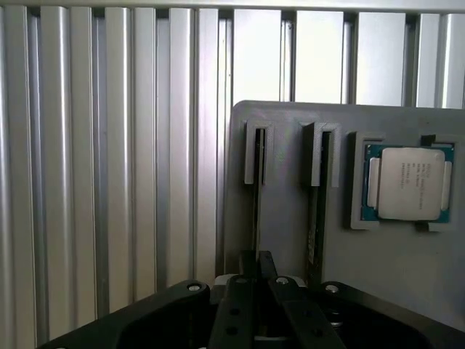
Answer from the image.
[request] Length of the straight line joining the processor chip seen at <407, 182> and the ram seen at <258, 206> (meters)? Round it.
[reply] around 0.09 meters
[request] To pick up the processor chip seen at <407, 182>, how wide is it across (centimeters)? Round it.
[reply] around 5 centimeters
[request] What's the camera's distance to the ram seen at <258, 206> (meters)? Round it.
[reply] around 0.16 meters
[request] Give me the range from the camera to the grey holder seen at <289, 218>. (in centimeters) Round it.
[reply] around 18 centimeters
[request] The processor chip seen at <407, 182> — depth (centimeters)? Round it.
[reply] around 16 centimeters
